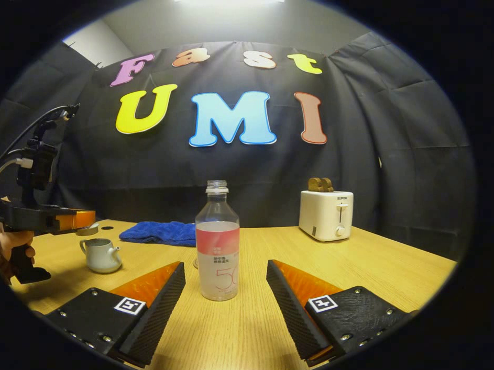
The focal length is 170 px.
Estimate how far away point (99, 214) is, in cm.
67.6
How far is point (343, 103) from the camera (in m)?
0.602
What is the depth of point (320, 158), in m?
0.630
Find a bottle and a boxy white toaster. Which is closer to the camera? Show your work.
Bottle: at (217, 219), depth ≈ 19.0 cm
Boxy white toaster: at (326, 207), depth ≈ 40.1 cm
Comparison: 19.0 < 40.1
Answer: bottle
